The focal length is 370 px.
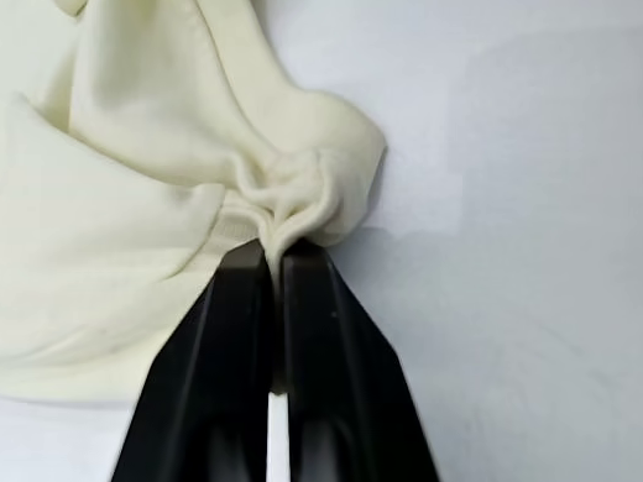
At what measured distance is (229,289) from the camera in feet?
0.224

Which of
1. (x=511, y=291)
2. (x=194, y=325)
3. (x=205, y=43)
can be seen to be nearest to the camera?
(x=194, y=325)

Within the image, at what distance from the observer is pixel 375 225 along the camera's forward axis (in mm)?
98

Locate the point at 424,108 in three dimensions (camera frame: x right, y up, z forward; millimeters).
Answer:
(27, 35, 100)

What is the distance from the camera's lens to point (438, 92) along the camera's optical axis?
0.099 meters

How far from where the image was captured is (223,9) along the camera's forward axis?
0.114 m

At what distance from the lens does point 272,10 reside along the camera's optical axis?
4.94 inches

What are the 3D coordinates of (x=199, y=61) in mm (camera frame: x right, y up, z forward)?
(-38, 55, 114)

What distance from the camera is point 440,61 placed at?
3.98 inches

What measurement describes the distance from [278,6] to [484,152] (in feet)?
0.276

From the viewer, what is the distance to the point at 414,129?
9.9 centimetres

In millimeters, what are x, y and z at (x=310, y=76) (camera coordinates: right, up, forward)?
(-3, 51, 115)

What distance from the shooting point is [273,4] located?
0.411ft

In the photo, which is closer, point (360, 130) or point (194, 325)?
point (194, 325)

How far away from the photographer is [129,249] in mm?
106

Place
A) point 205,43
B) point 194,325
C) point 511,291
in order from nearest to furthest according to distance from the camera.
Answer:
point 194,325 < point 511,291 < point 205,43

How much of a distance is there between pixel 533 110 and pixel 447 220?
0.106ft

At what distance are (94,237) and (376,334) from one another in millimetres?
89

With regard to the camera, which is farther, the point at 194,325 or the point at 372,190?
the point at 372,190

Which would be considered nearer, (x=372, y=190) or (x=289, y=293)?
(x=289, y=293)

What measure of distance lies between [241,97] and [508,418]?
10.5cm

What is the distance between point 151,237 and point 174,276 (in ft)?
0.042

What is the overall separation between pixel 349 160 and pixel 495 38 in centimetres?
4.9
